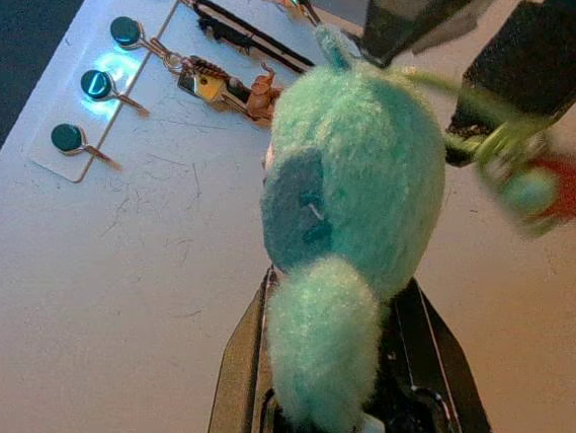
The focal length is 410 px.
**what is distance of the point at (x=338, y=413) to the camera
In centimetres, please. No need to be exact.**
about 6 centimetres

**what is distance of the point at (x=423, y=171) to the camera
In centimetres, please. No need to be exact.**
about 7 centimetres

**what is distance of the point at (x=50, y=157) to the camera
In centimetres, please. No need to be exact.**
about 25 centimetres

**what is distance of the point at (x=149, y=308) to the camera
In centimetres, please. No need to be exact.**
about 26 centimetres

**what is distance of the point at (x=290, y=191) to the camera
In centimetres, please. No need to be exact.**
about 7 centimetres

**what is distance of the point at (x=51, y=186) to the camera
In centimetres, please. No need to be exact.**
about 25 centimetres

